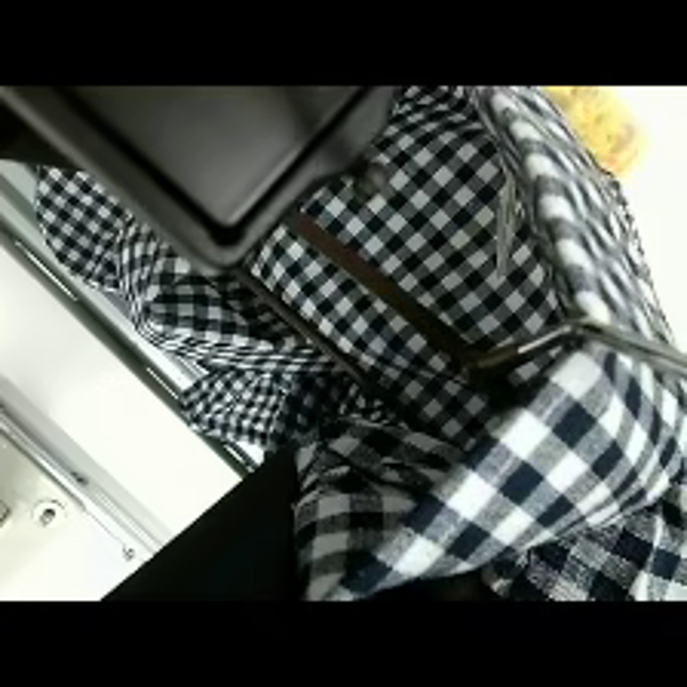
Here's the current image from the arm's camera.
Q1. How far off is the point at x=121, y=544 from whoever took this picture (cm)?
A1. It's roughly 48.7 centimeters from the lens.

Q2. Range to the point at x=157, y=418 (cm)?
A2. Estimated at 46.0 centimeters.

Q3. Tell me the distance between the camera and the point at x=188, y=437. In cm, please.
A3. Somewhere near 46.2 centimeters.

Q4. Find the distance between the point at x=19, y=541 and the camera. In cm, please.
A4. The point at x=19, y=541 sits about 48.8 centimeters away.

Q5. Estimate depth: the point at x=176, y=501. In cm, please.
A5. About 47.6 centimeters from the camera.

